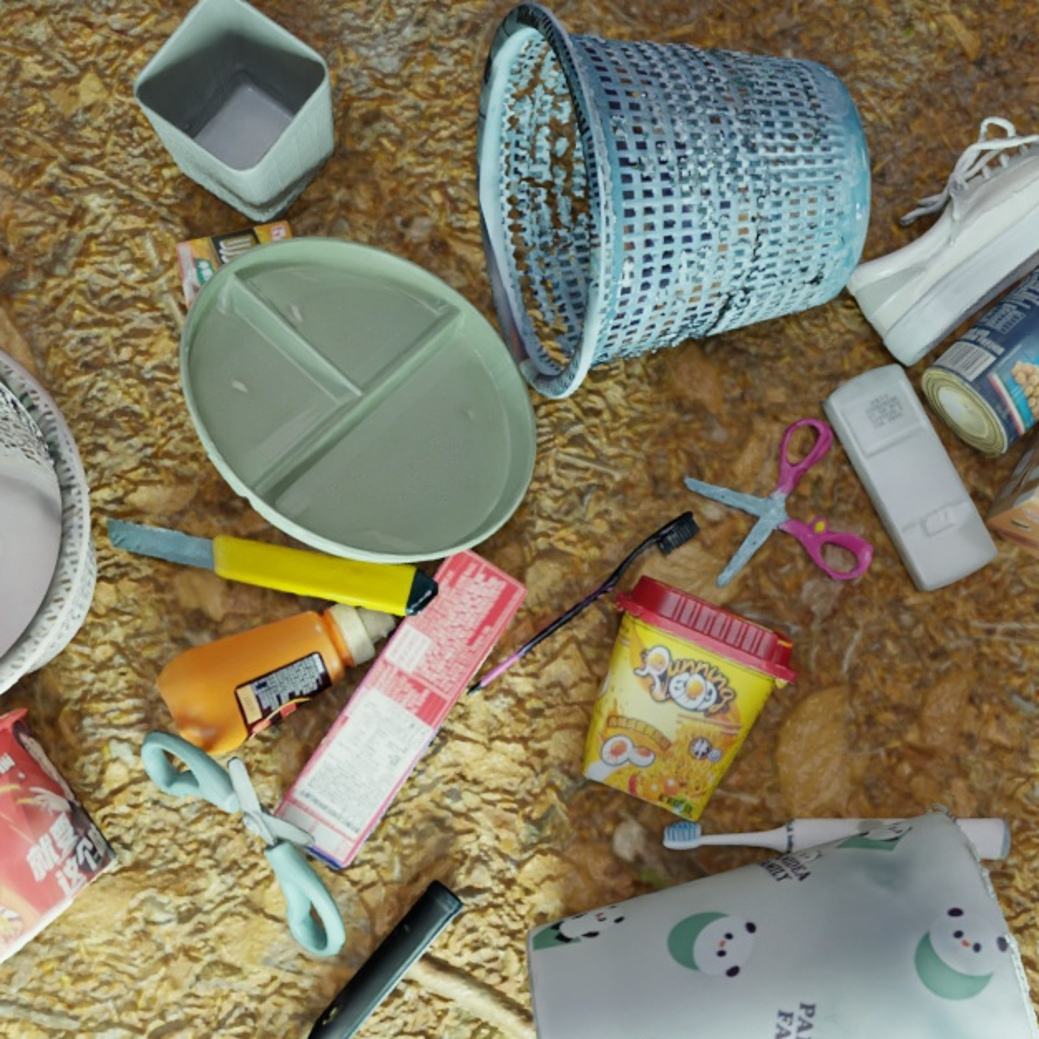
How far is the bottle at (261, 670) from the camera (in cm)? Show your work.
Edge pixels: (182, 737), (376, 611)
True size across the view: about 14.3 cm
Size in the image = sqrt((376 - 182)^2 + (737 - 611)^2) = 231 px
Focal length: about 1520 px
Depth = focal length * true size / size in the image = 1520 * 14.3 / 231 = 94.1 cm
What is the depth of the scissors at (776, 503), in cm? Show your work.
Edge pixels: (795, 421), (849, 580)
True size across the view: about 11.1 cm
Size in the image = sqrt((849 - 795)^2 + (580 - 421)^2) = 168 px
Depth = focal length * true size / size in the image = 1520 * 11.1 / 168 = 100.4 cm
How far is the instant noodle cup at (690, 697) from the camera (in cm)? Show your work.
Edge pixels: (718, 607), (636, 798)
True size across the view: about 12.8 cm
Size in the image = sqrt((718 - 636)^2 + (798 - 607)^2) = 208 px
Depth = focal length * true size / size in the image = 1520 * 12.8 / 208 = 93.5 cm
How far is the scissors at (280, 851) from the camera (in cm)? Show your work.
Edge pixels: (156, 731), (344, 942)
True size across the view: about 17.0 cm
Size in the image = sqrt((344 - 156)^2 + (942 - 731)^2) = 283 px
Depth = focal length * true size / size in the image = 1520 * 17.0 / 283 = 91.3 cm
